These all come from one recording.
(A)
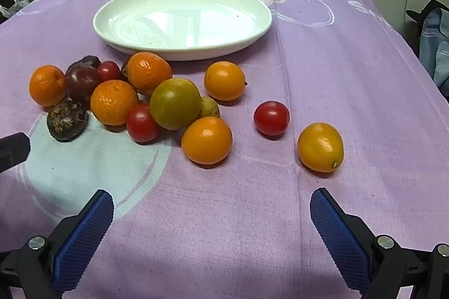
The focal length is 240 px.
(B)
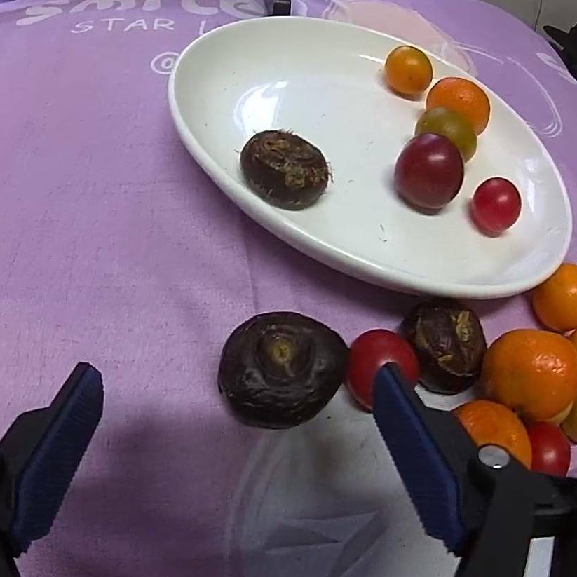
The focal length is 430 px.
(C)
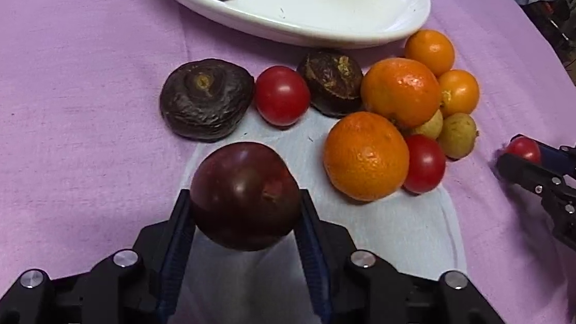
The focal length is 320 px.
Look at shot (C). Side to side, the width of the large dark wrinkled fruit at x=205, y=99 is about 43 mm.
